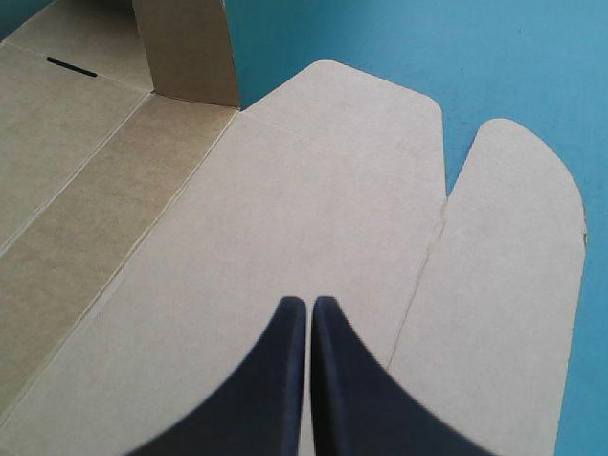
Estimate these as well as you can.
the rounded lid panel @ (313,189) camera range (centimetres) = 36.6
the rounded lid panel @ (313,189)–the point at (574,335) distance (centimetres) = 20.0
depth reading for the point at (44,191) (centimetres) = 36.4
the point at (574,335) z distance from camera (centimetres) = 30.8
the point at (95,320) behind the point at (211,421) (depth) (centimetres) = 24.2
